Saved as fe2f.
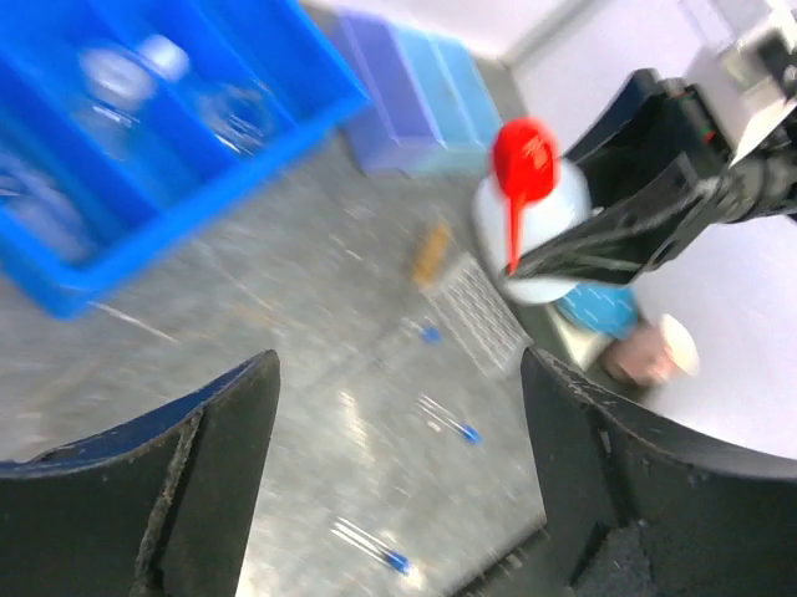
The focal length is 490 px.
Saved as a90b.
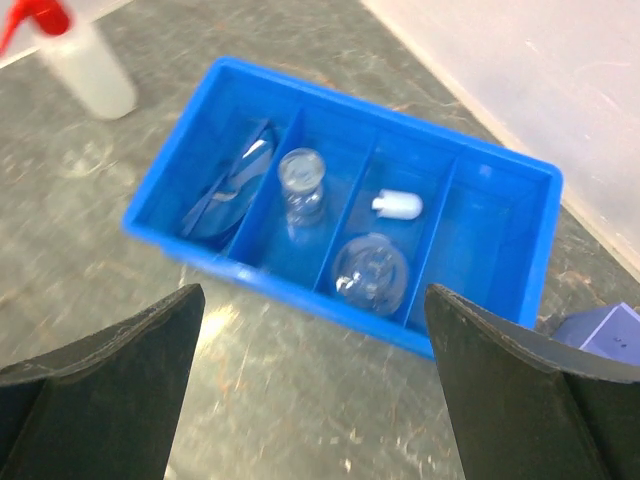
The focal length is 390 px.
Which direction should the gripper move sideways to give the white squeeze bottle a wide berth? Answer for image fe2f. left
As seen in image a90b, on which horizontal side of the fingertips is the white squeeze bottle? left
